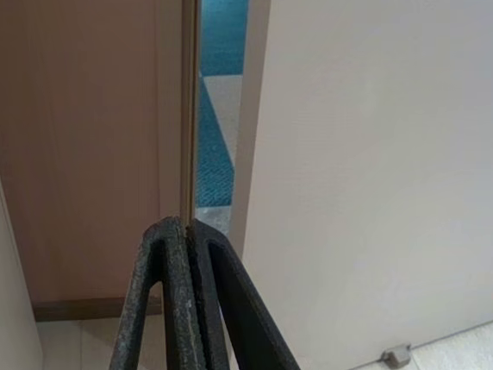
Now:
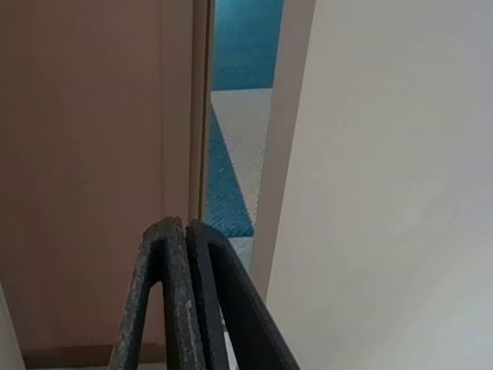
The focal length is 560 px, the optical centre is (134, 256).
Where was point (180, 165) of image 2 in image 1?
[174, 124]
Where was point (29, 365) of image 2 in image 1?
[38, 317]
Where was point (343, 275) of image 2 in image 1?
[313, 206]
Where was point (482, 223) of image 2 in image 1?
[435, 162]
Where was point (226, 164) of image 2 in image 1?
[220, 142]
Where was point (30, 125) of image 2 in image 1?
[40, 87]
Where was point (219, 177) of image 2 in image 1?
[213, 153]
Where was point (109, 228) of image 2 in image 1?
[110, 186]
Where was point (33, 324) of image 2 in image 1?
[40, 279]
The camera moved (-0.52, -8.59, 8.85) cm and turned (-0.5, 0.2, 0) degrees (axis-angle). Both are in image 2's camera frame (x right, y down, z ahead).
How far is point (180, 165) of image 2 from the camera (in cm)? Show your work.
Same point in image 1: (174, 124)
Lens distortion: small
With the camera's turn undone = (174, 124) rotated by (0.5, -0.2, 0) degrees = (172, 119)
Disparity in y = 119 - 165 = -46 px
Pixels from centre = 119 - 256 = -137 px
Depth = (focal length * move down - pixels from centre * move ahead) / disparity = (560 * (-8.59) - (-137) * 8.85) / (-46) = (-4810.4 - (-1212.45)) / (-46) = -3597.95 / (-46) = 78.2 cm
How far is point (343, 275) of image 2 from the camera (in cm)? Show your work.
Same point in image 1: (313, 206)
Lens distortion: small
With the camera's turn undone = (313, 206) rotated by (0.5, -0.2, 0) degrees = (311, 201)
Disparity in y = 201 - 275 = -74 px
Pixels from centre = 201 - 256 = -55 px
Depth = (focal length * move down - pixels from centre * move ahead) / disparity = (560 * (-8.59) - (-55) * 8.85) / (-74) = (-4810.4 - (-486.75)) / (-74) = -4323.65 / (-74) = 58.4 cm
